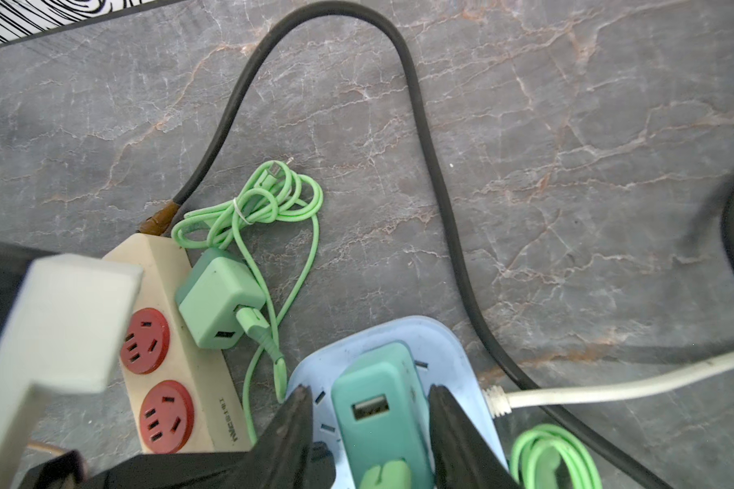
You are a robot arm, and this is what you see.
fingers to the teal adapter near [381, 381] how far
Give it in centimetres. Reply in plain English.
I estimate 0.9 centimeters.
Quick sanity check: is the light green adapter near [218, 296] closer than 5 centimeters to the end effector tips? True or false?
false
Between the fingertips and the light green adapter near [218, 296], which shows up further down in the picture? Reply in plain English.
In the picture, the fingertips appear further down.
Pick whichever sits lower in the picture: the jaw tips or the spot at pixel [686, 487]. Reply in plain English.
The spot at pixel [686, 487] is lower in the picture.
